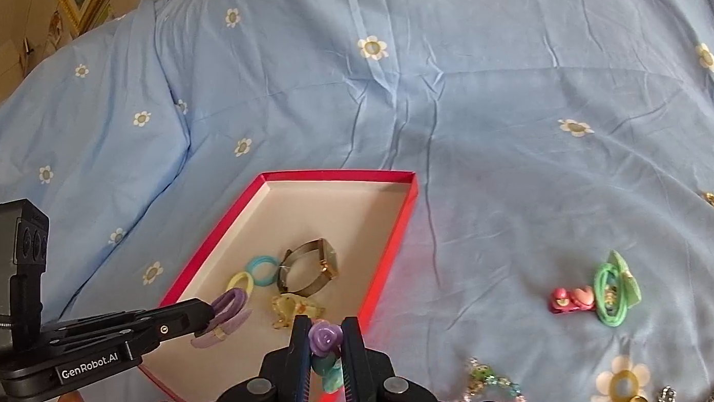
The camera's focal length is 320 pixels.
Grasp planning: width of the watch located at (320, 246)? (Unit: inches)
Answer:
2.5 in
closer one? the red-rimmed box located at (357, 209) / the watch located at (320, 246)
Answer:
The watch
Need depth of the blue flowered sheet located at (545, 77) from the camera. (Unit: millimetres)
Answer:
319 mm
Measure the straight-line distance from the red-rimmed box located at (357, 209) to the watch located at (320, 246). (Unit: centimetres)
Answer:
7.5 cm
